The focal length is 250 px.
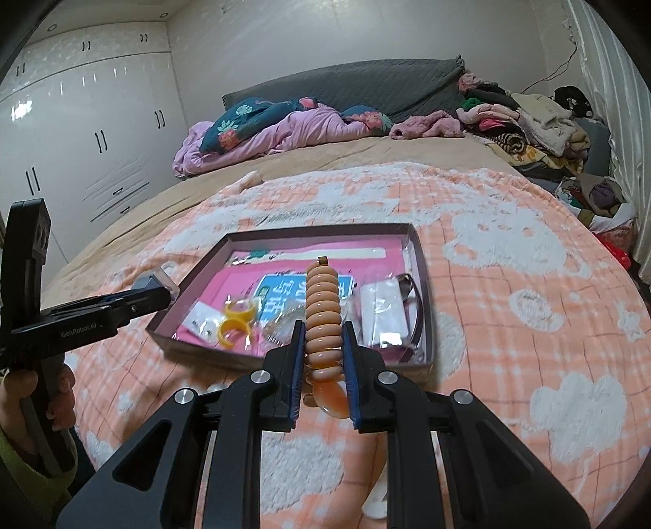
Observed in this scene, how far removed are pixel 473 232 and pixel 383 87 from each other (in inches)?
70.75

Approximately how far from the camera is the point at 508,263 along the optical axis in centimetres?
27.4

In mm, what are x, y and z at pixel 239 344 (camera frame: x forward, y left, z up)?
(243, 87, -81)

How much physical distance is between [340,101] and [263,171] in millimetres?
1199

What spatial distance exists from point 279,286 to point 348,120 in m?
1.40

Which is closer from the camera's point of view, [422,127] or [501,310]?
[501,310]

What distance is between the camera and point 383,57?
1.50m

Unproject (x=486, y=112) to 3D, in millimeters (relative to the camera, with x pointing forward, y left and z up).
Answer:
(1027, -968, 923)

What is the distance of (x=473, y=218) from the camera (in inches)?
15.33

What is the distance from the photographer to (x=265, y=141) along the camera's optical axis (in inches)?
54.00

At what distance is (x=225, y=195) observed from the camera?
0.73 meters

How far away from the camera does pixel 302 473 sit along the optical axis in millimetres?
142

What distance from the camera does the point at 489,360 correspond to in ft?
0.58

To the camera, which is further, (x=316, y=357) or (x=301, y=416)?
(x=301, y=416)

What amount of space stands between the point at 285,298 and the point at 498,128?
156.3 cm

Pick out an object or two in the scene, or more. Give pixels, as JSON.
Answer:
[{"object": "peach spiral hair tie", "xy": [322, 309]}]

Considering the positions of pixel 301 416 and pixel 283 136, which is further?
pixel 283 136

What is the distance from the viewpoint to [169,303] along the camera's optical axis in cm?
18.1
